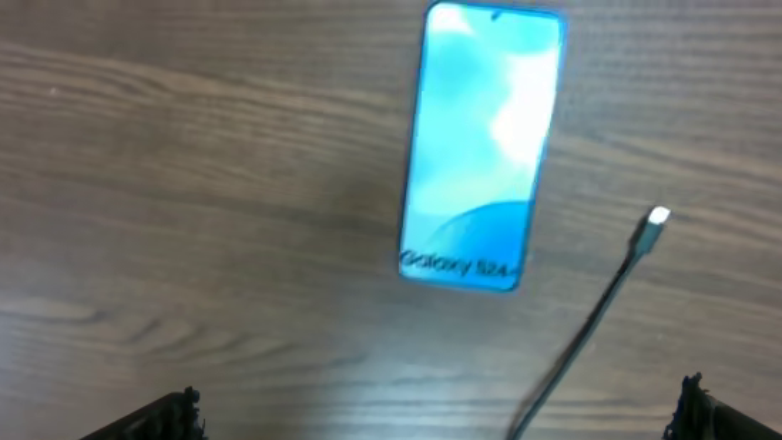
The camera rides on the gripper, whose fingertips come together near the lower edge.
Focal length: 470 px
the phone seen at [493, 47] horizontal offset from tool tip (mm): 39 right
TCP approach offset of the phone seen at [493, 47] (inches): 8.0
